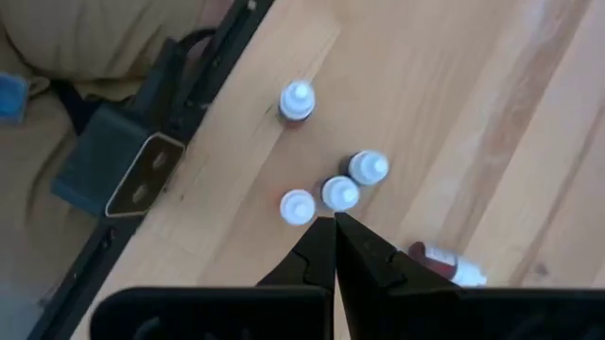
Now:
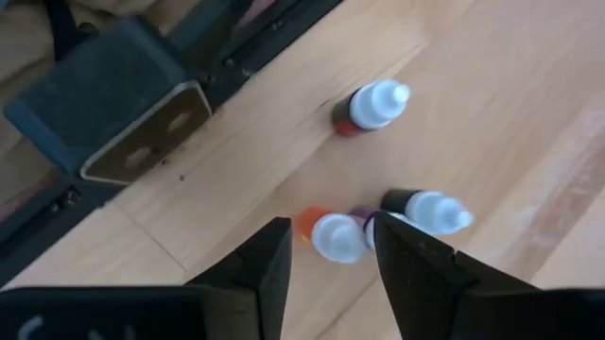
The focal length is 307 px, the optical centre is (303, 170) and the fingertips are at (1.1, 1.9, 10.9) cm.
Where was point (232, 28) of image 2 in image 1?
[177, 81]
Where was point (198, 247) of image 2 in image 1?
[211, 242]
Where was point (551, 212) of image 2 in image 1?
[496, 133]
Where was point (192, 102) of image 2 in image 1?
[162, 145]
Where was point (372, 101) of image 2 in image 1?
[287, 103]
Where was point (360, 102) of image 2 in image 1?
[283, 105]
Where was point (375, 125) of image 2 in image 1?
[302, 116]
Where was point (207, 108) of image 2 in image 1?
[177, 144]
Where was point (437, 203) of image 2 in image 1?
[362, 160]
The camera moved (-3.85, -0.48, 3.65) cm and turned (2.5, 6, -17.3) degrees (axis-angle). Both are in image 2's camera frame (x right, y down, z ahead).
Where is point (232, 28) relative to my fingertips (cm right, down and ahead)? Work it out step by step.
Same point in image 1: (177, 81)
Lens distortion: small
Corrected for the turn = (177, 81) rotated by (-2.5, -6, 17.3) degrees = (172, 52)
Parallax in x = 172 - 232 = -60 px
Pixels from centre = 172 - 303 = -131 px
Depth = (focal length * move right - pixels from centre * move ahead) / parallax = (307 * (-3.85) - (-131) * 3.65) / (-60) = (-1181.95 - (-478.15)) / (-60) = -703.8 / (-60) = 11.7 cm
Right of the camera = (x - centre x) * depth / focal length = (232 - 303) * 11.7 / 307 = -2.7 cm
Down from the camera = (y - centre y) * depth / focal length = (28 - 170) * 11.7 / 307 = -5.4 cm
From the fingertips = (right, down, depth) - fingertips = (-2.7, -5.4, 11.7) - (1.1, 1.9, 10.9) = (-3.8, -7.3, 0.8) cm
Between the fingers? no
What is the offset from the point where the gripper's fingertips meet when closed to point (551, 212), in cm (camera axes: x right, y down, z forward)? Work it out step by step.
Same point in image 1: (496, 133)
Lens distortion: small
Corrected for the turn = (496, 133) rotated by (-2.5, -6, 17.3) degrees = (454, 199)
Parallax in x = 454 - 551 = -97 px
Pixels from centre = 454 - 303 = 151 px
Depth = (focal length * move right - pixels from centre * move ahead) / parallax = (307 * (-3.85) - 151 * 3.65) / (-97) = (-1181.95 - 551.15) / (-97) = -1733.1 / (-97) = 17.9 cm
Right of the camera ~ 14.7 cm
Down from the camera ~ 2.5 cm
From the fingertips = (right, down, depth) - fingertips = (14.7, 2.5, 17.9) - (1.1, 1.9, 10.9) = (13.6, 0.6, 7.0) cm
Between the fingers? no
